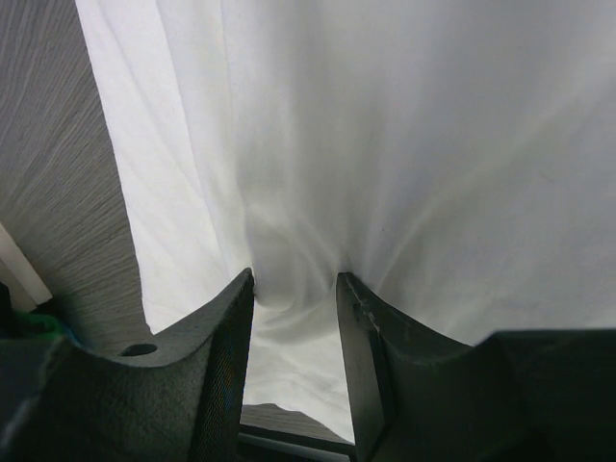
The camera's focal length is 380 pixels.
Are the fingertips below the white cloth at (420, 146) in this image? Yes.
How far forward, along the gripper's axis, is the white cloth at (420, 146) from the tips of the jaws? The remaining forward travel before the fingers are even with the white cloth at (420, 146) is 0.6 centimeters.
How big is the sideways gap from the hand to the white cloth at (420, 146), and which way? The sideways correction needed to align the end effector with the white cloth at (420, 146) is 3.5 centimeters right.
